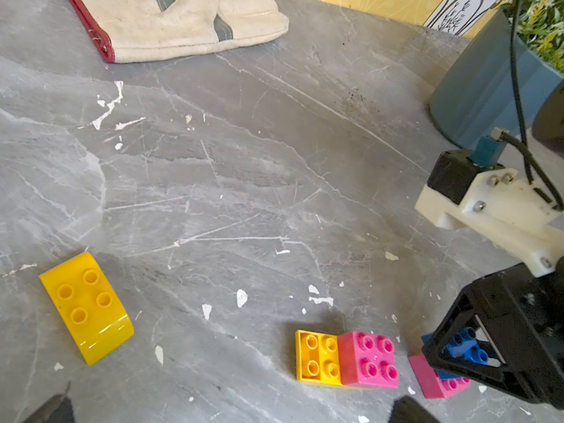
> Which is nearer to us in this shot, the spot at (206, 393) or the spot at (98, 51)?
spot at (206, 393)
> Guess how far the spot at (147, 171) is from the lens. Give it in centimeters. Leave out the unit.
26.2
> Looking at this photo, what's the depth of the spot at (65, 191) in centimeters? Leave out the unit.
22.1
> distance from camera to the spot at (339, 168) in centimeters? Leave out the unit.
37.3
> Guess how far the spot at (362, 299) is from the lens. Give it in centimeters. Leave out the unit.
30.2
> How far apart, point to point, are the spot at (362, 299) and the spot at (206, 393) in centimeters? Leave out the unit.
15.8
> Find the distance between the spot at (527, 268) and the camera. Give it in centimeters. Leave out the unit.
23.4
